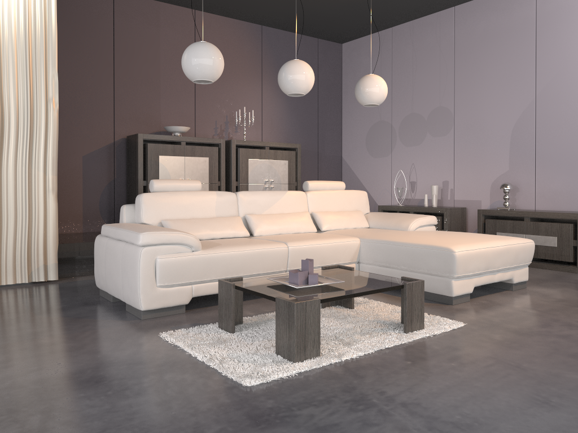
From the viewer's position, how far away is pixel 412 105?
6.62 m

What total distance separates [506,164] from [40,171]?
471 centimetres

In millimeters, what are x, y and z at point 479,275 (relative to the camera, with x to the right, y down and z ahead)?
(1345, 591, 3529)

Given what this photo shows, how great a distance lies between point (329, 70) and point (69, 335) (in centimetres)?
581

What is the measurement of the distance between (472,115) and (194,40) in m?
3.50

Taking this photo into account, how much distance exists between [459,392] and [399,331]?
78 cm

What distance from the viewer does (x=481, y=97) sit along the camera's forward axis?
582cm

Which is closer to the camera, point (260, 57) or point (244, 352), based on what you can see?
point (244, 352)

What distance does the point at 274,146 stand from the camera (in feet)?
21.3

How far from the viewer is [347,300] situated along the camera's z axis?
3.23m

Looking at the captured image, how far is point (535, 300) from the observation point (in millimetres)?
3503

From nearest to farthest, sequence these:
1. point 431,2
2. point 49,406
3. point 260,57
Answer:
point 49,406 → point 431,2 → point 260,57

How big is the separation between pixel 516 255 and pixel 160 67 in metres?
4.37

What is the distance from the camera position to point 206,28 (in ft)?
20.7

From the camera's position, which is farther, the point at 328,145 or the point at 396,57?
the point at 328,145

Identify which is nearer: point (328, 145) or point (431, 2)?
point (431, 2)

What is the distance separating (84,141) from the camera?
5.44m

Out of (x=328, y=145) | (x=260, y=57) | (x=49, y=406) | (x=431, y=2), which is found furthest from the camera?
(x=328, y=145)

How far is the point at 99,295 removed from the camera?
3664 millimetres

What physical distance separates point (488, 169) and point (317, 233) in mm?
2609

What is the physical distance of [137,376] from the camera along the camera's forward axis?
2106mm

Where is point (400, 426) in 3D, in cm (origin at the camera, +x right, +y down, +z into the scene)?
(37, 78, 166)

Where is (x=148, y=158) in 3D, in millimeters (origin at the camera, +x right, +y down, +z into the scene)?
(-1533, -361, 5441)
